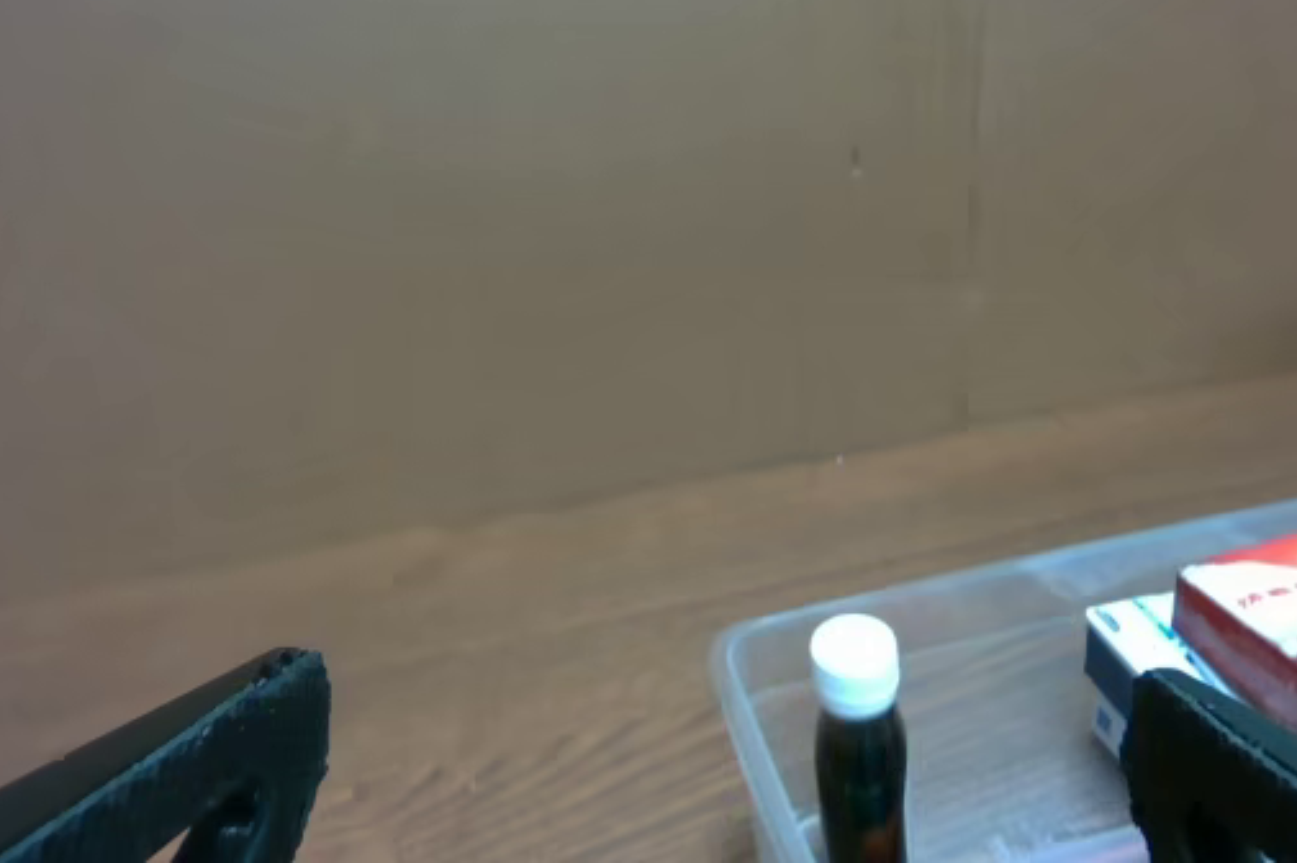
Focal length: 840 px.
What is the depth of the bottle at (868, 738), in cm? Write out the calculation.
True span ≈ 2.9 cm
Endpoints: (816, 740), (901, 737)
Span in the image = √((901 − 816)² + (740 − 737)²) = 85 px
Distance from the camera = focal length × true span ÷ span in the image = 840 × 2.9 ÷ 85 = 28.7 cm
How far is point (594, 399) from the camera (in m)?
0.619
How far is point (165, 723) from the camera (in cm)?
7.2
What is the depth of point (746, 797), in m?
0.370
